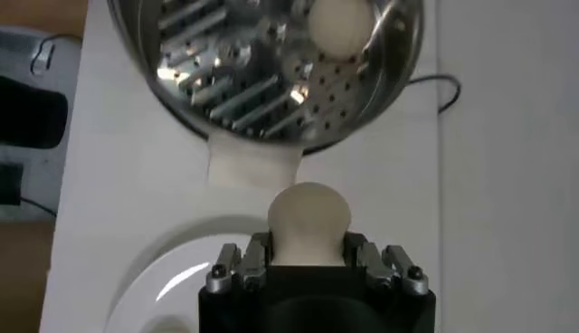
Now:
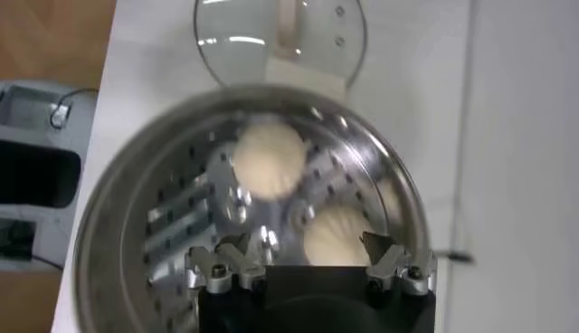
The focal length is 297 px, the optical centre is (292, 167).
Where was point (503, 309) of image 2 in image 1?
[489, 158]
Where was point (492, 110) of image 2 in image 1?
out of view
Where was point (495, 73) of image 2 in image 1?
out of view
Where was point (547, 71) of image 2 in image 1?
out of view
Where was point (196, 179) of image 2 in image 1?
out of view
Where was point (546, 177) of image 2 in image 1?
[514, 44]
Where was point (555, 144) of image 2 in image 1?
[519, 15]
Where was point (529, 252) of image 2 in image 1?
[506, 108]
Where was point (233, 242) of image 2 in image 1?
on the gripper
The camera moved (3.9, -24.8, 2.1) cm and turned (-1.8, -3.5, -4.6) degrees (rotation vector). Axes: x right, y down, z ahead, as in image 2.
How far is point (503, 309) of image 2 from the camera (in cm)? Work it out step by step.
In image 1: (489, 158)
Lens distortion: small
Without the rotation = (489, 158) rotated by (1.8, 3.5, 4.6) degrees = (517, 165)
Shift in y = 165 - 309 = -144 px
Pixels from centre = 165 - 167 = -2 px
Depth = (focal length * move down - pixels from centre * move ahead) / shift = (297 * (-24.8) - (-2) * 2.1) / (-144) = (-7365.6 - (-4.2)) / (-144) = -7361.4 / (-144) = 51.1 cm
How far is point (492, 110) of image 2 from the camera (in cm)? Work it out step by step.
In image 1: out of view, so can't triangulate
Depth ≈ 52.8 cm
